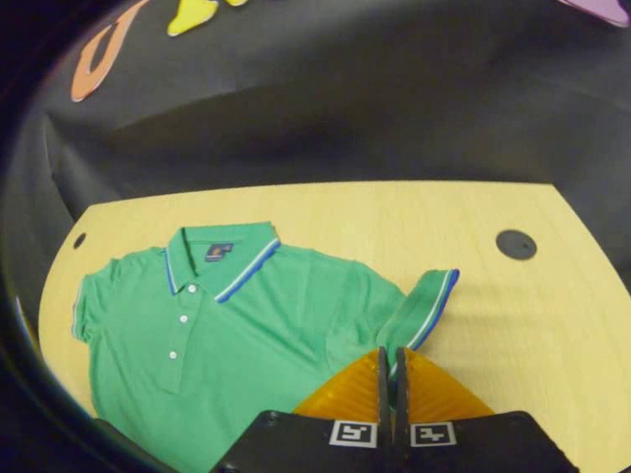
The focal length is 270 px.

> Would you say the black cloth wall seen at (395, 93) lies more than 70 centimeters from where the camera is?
nope
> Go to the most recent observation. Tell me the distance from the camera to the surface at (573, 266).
approximately 20.1 centimeters
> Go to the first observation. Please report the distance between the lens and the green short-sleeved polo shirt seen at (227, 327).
approximately 23.6 centimeters
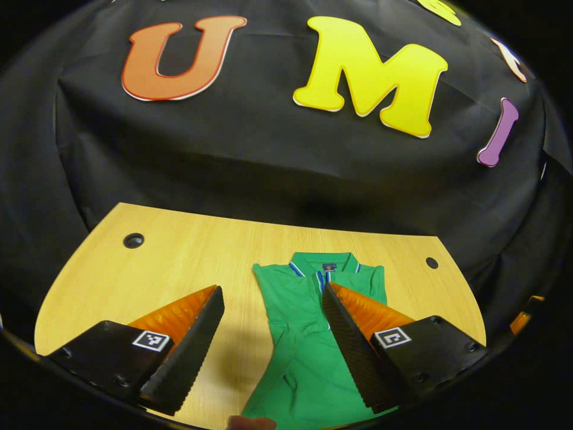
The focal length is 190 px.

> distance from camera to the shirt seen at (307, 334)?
approximately 25.9 centimeters
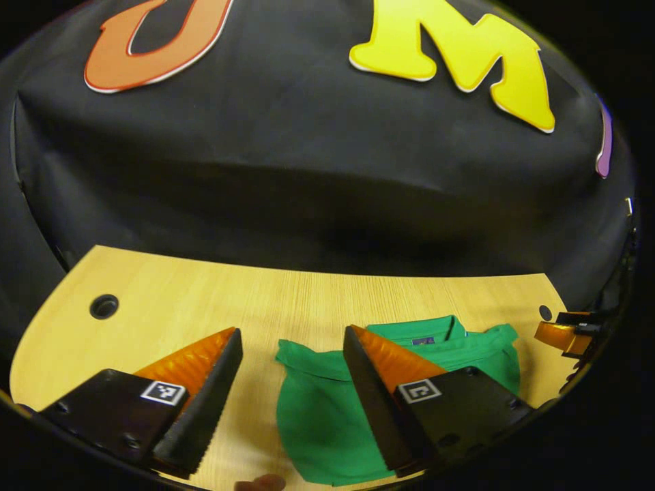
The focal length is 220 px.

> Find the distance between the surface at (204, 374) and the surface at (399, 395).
approximately 8.5 centimeters
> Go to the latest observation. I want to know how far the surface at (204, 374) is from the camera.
approximately 7.2 centimeters
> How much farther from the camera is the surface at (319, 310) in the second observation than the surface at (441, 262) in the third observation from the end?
4.2 centimeters
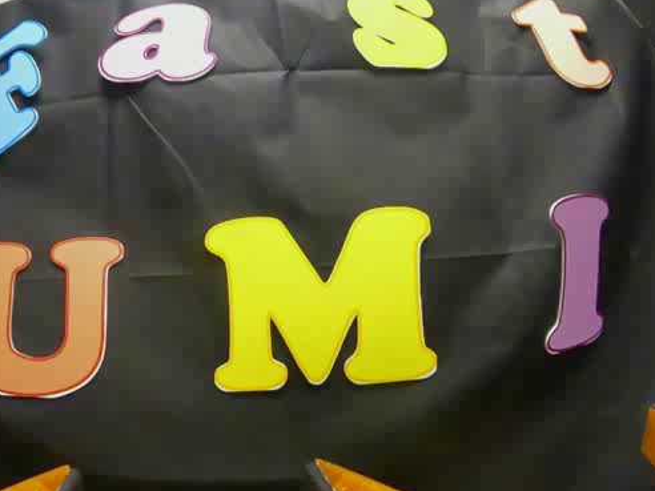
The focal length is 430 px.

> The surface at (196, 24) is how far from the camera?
approximately 62.2 centimeters
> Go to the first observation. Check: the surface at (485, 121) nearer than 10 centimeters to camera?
nope
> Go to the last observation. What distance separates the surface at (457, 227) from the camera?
approximately 66.8 centimeters
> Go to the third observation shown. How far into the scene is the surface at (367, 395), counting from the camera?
approximately 8.3 centimeters
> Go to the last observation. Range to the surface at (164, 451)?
approximately 50.4 centimeters
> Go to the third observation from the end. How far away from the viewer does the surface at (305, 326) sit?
approximately 27.3 centimeters
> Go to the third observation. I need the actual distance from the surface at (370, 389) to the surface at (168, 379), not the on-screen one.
approximately 9.4 centimeters
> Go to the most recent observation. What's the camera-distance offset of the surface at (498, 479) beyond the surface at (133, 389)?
approximately 13.6 centimeters
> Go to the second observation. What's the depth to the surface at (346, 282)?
approximately 35.0 centimeters
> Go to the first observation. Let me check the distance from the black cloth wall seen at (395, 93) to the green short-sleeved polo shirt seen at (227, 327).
approximately 36.4 centimeters
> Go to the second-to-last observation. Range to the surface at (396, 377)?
approximately 8.2 centimeters
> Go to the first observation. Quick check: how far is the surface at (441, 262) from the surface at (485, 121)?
approximately 23.6 centimeters
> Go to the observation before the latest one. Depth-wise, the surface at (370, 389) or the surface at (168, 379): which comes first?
the surface at (168, 379)
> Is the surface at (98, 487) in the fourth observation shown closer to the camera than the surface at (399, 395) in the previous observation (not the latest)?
nope
